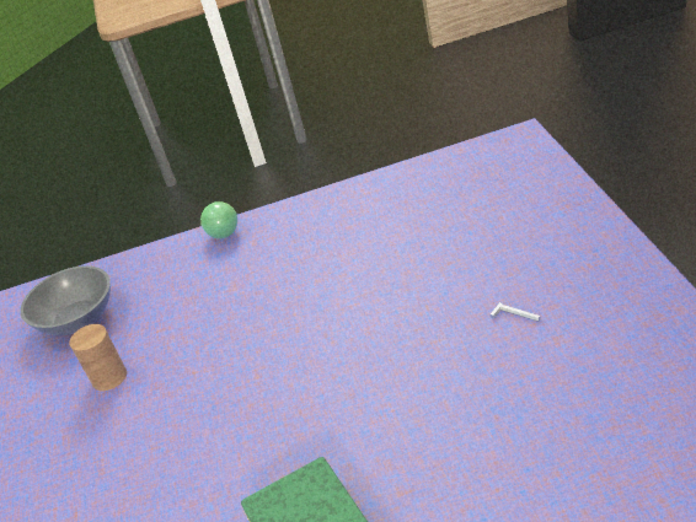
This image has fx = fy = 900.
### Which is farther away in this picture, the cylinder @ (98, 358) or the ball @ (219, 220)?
The ball

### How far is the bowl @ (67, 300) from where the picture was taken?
Approximately 87.0 centimetres

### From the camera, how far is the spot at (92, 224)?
Approximately 241.8 centimetres

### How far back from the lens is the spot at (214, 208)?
Approximately 88.9 centimetres

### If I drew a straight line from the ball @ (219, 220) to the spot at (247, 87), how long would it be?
Approximately 205.2 centimetres

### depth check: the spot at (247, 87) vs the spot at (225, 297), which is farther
The spot at (247, 87)

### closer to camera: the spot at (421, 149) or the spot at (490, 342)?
The spot at (490, 342)

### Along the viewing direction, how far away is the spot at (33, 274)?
Approximately 228.7 centimetres

